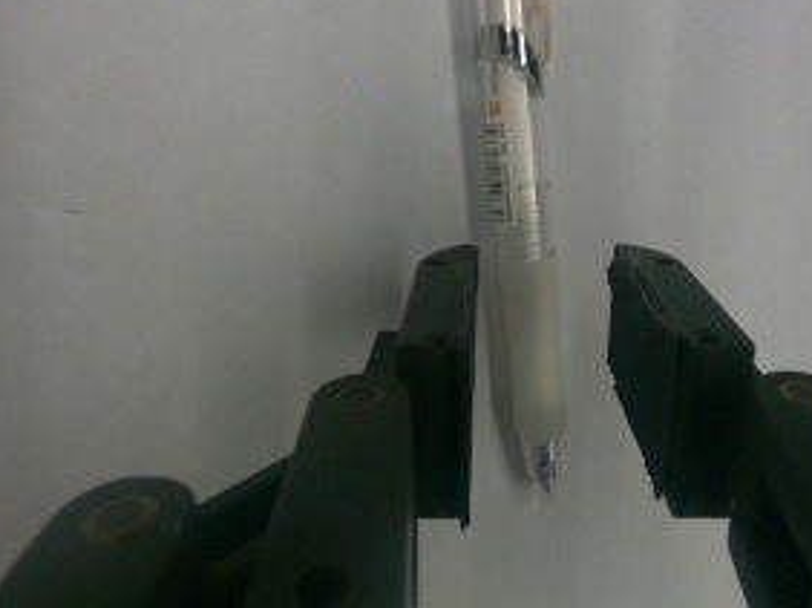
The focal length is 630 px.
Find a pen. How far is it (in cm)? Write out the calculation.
Location: (525, 214)
Edge pixels: (491, 205), (549, 202)
Size in pixels = √((549 - 491)² + (205 - 202)²) = 58 px
True size ≈ 1.2 cm
Depth = focal length × true size / size in pixels = 630 × 1.2 / 58 = 13.0 cm
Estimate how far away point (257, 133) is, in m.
0.107
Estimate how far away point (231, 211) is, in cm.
10.8
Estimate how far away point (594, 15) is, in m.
0.127
